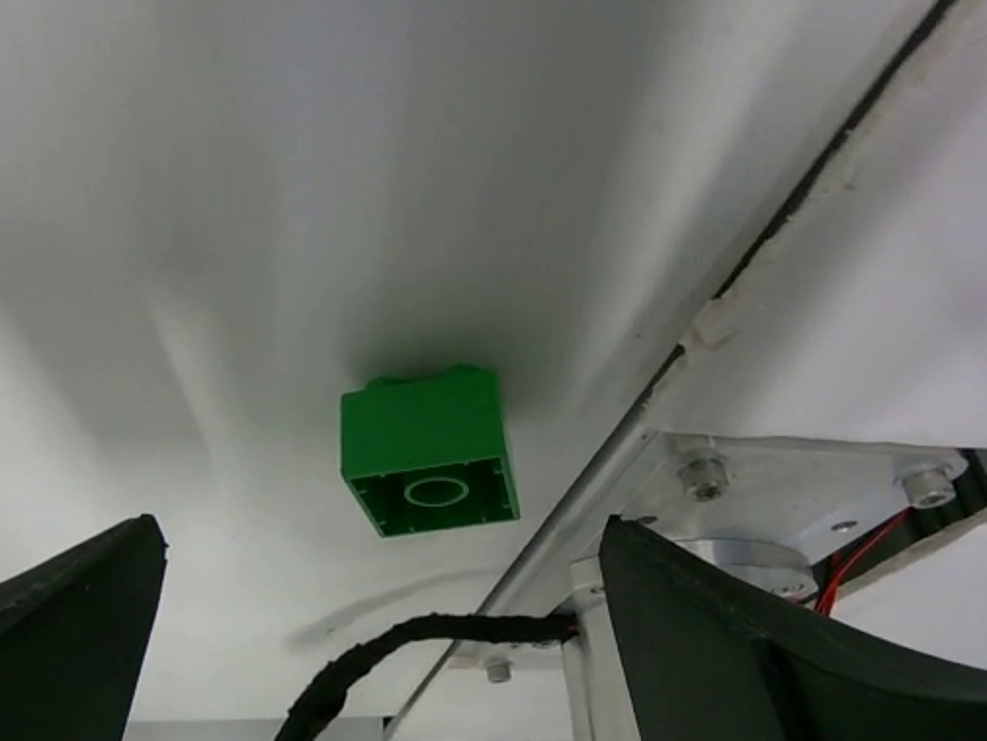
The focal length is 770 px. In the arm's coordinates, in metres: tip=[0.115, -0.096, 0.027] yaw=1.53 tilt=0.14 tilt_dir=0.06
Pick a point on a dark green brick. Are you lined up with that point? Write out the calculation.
Dark green brick: pixel (430, 456)
Going straight down, the gripper lands at: (379, 494)
Offset right in the picture ≈ 0.009 m
Offset up in the picture ≈ 0.013 m
Picture right, in the arm's axes = (cos(yaw), sin(yaw)) = (cos(1.53), sin(1.53)) = (0.041, 0.999)
Picture up, in the arm's axes = (-sin(yaw), cos(yaw)) = (-0.999, 0.041)
Move = offset right × picture right + offset up × picture up = 0.009 × (0.041, 0.999) + 0.013 × (-0.999, 0.041) = (-0.013, 0.010) m
Target = tip + move = (0.115, -0.096) + (-0.013, 0.010) = (0.102, -0.086) m
Distance to move = √((-0.013)² + 0.010²) = 0.016 m
Lined up (within 0.02 m)? 0.016 < 0.02, so yes
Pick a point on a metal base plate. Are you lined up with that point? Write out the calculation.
Metal base plate: pixel (798, 495)
Going straight down, the gripper lands at: (379, 494)
Offset right in the picture ≈ 0.093 m
Offset up in the picture ≈ -0.016 m
Picture right, in the arm's axes = (cos(yaw), sin(yaw)) = (cos(1.53), sin(1.53)) = (0.041, 0.999)
Picture up, in the arm's axes = (-sin(yaw), cos(yaw)) = (-0.999, 0.041)
Move = offset right × picture right + offset up × picture up = 0.093 × (0.041, 0.999) + (-0.016) × (-0.999, 0.041) = (0.020, 0.092) m
Target = tip + move = (0.115, -0.096) + (0.020, 0.092) = (0.135, -0.004) m
Distance to move = √(0.020² + 0.092²) = 0.094 m
Lined up (within 0.02 m)? 0.094 ≥ 0.02, so no
